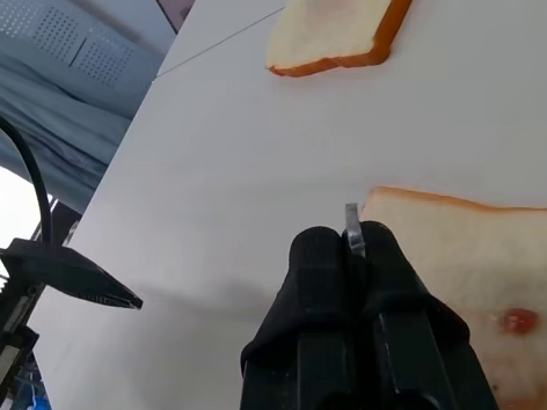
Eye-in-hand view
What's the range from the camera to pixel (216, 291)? 10.6 in
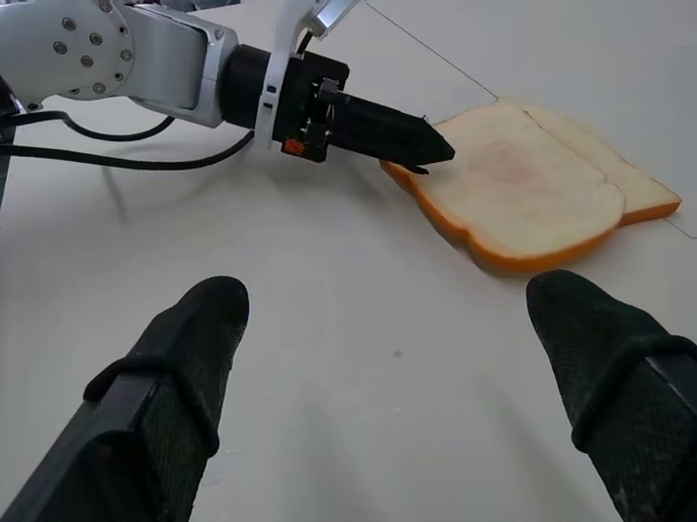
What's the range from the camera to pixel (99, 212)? 11.0 in
